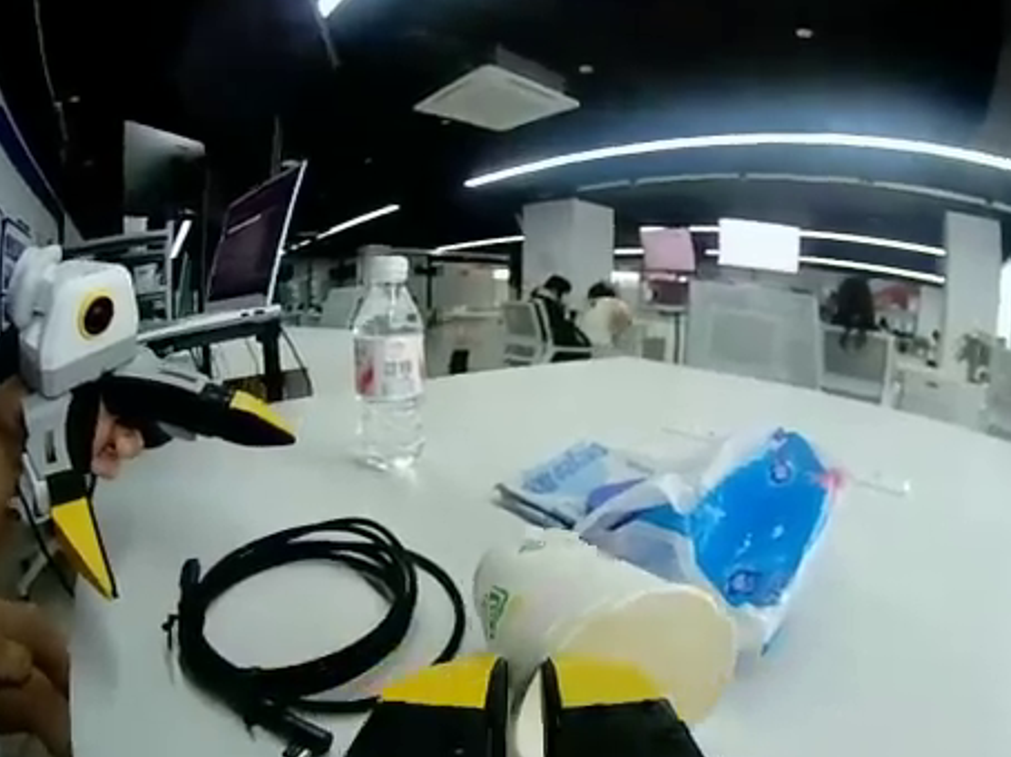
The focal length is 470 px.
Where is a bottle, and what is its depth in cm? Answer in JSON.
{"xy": [386, 326], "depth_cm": 35.7}
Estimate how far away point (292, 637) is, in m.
0.185
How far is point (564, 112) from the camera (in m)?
3.328
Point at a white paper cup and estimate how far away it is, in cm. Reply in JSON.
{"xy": [553, 595], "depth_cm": 12.4}
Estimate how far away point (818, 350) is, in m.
1.329
